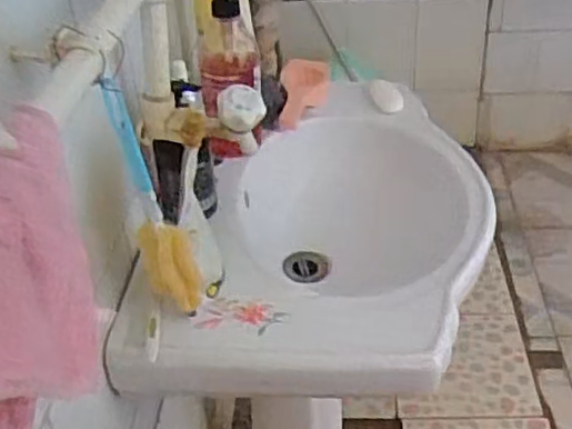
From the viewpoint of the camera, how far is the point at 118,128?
563mm

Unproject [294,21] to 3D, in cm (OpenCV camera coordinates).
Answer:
(2.4, -51.5, 198.0)

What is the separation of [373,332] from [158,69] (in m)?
0.346

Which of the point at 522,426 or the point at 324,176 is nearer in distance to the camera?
the point at 324,176

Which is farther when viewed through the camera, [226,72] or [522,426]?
[522,426]

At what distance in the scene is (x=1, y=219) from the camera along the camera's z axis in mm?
370

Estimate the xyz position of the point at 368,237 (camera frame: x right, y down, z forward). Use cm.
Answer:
(11.4, 3.2, 102.7)

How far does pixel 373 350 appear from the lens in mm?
713

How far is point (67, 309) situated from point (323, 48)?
1.695m

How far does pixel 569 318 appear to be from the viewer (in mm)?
1701

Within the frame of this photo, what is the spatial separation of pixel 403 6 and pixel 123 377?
1581 mm

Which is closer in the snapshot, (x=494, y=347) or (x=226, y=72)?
(x=226, y=72)

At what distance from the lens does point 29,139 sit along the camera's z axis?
42.0 cm

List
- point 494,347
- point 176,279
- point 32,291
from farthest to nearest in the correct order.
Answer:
point 494,347 → point 176,279 → point 32,291

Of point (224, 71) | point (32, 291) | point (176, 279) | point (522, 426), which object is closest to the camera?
point (32, 291)

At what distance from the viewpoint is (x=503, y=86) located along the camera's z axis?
2.181 meters

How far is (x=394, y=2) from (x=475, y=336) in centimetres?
93.4

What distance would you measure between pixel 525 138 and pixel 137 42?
177.4cm

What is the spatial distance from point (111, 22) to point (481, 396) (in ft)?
3.746

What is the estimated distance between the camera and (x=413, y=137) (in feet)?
3.486

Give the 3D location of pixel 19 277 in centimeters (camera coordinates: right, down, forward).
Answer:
(-13.5, 3.2, 38.1)

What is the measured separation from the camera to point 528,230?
1.942 meters

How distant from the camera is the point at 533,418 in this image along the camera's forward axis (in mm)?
1483
